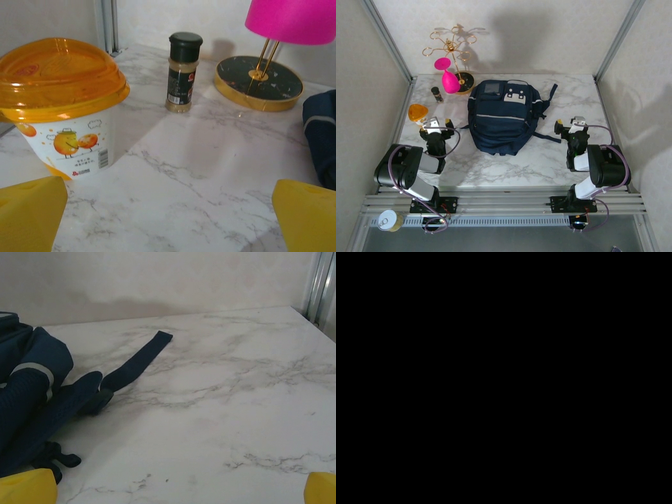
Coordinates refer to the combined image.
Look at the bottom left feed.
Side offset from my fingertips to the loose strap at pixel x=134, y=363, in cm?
left: 6.2
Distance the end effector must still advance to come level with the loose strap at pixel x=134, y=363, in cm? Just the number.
24.6
